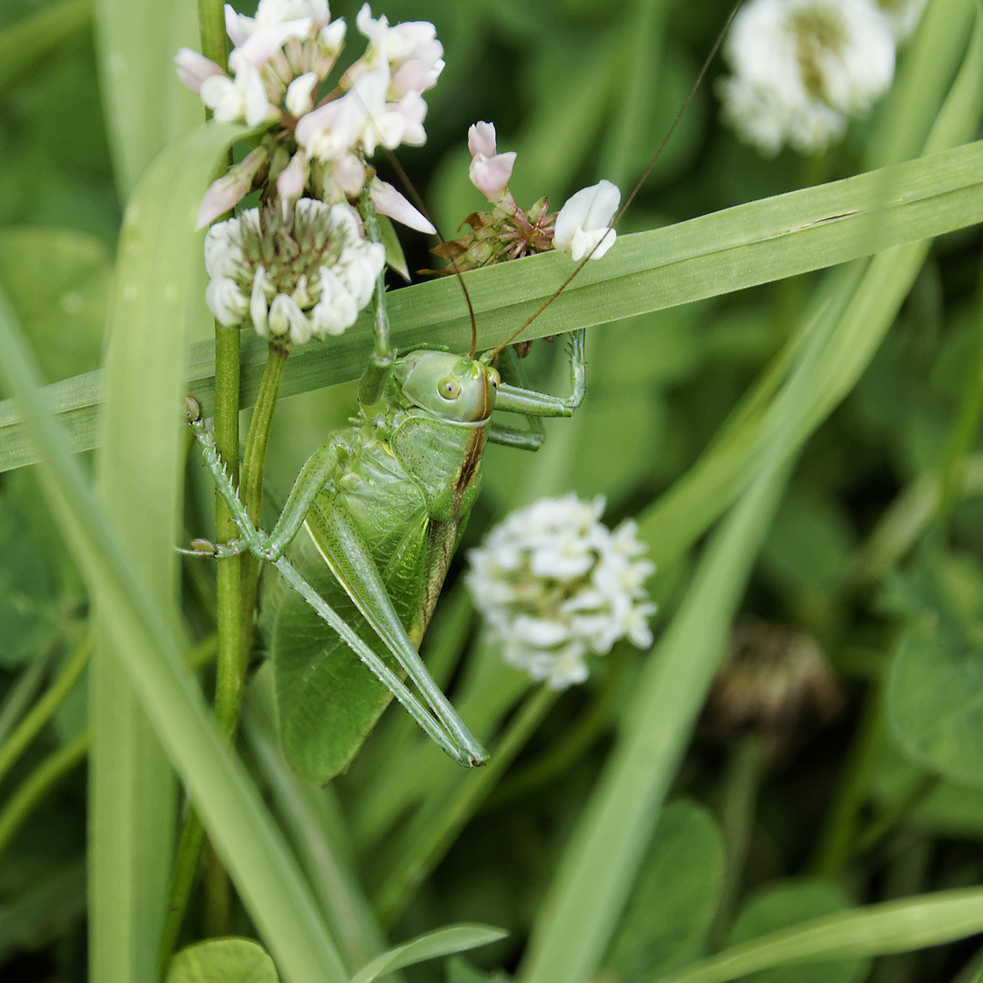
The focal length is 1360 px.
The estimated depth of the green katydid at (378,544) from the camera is 135 mm.
